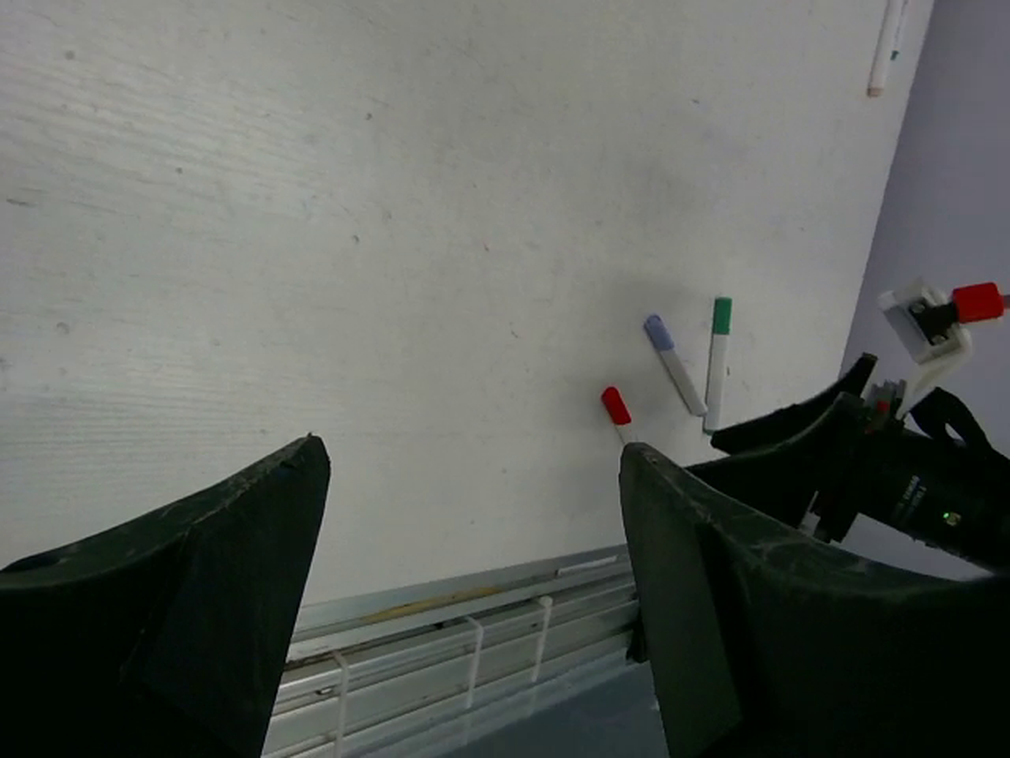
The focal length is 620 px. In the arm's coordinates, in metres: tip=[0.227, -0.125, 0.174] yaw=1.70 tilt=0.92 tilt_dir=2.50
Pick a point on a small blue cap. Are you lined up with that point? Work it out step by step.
Small blue cap: at (654, 324)
Spot straight below the gripper: (229, 349)
Gap right in the picture ≈ 0.302 m
Gap up in the picture ≈ -0.024 m (as if seen from straight overhead; perspective puts the point's pixel above the landing spot)
Picture right, in the arm's axes = (cos(yaw), sin(yaw)) = (cos(1.70), sin(1.70)) = (-0.129, 0.992)
Picture up, in the arm's axes = (-sin(yaw), cos(yaw)) = (-0.992, -0.129)
Move = gap right · picture right + gap up · picture up = 0.302 · (-0.129, 0.992) + (-0.024) · (-0.992, -0.129) = (-0.015, 0.303) m
New position = tip + move = (0.227, -0.125) + (-0.015, 0.303) = (0.212, 0.178) m
Distance to move = √((-0.015)² + 0.303²) = 0.303 m
Lined up (within 0.02 m)? 0.303 ≥ 0.02, so no
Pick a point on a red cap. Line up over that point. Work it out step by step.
Red cap: at (616, 406)
Spot straight below the gripper: (229, 349)
Gap right in the picture ≈ 0.261 m
Gap up in the picture ≈ -0.079 m
Picture right, in the arm's axes = (cos(yaw), sin(yaw)) = (cos(1.70), sin(1.70)) = (-0.129, 0.992)
Picture up, in the arm's axes = (-sin(yaw), cos(yaw)) = (-0.992, -0.129)
Move = gap right · picture right + gap up · picture up = 0.261 · (-0.129, 0.992) + (-0.079) · (-0.992, -0.129) = (0.045, 0.269) m
New position = tip + move = (0.227, -0.125) + (0.045, 0.269) = (0.272, 0.144) m
Distance to move = √(0.045² + 0.269²) = 0.273 m
Lined up already (within 0.02 m)? 0.273 ≥ 0.02, so no
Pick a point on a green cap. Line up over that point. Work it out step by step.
Green cap: at (723, 303)
Spot straight below the gripper: (229, 349)
Gap right in the picture ≈ 0.398 m
Gap up in the picture ≈ -0.018 m (as if seen from straight overhead; perspective puts the point's pixel above the landing spot)
Picture right, in the arm's axes = (cos(yaw), sin(yaw)) = (cos(1.70), sin(1.70)) = (-0.129, 0.992)
Picture up, in the arm's axes = (-sin(yaw), cos(yaw)) = (-0.992, -0.129)
Move = gap right · picture right + gap up · picture up = 0.398 · (-0.129, 0.992) + (-0.018) · (-0.992, -0.129) = (-0.033, 0.397) m
New position = tip + move = (0.227, -0.125) + (-0.033, 0.397) = (0.194, 0.272) m
Distance to move = √((-0.033)² + 0.397²) = 0.398 m
Lined up already (within 0.02 m)? 0.398 ≥ 0.02, so no
